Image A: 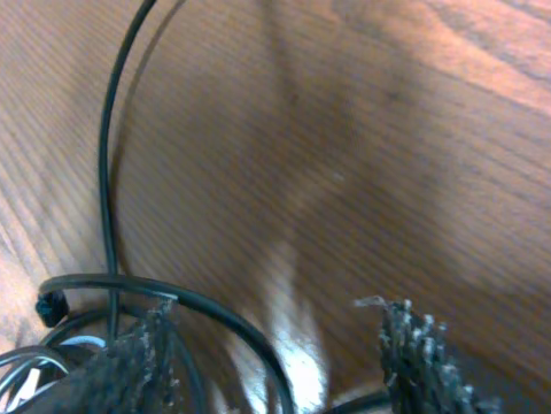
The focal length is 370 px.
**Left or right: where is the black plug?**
left

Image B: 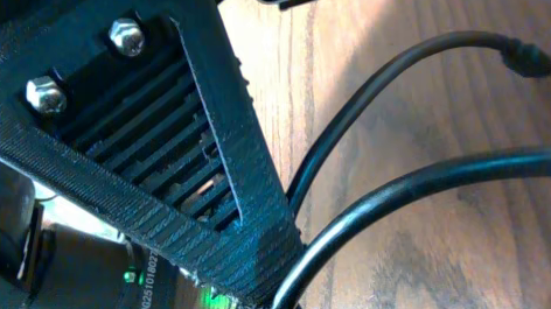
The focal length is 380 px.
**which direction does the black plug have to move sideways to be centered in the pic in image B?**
left

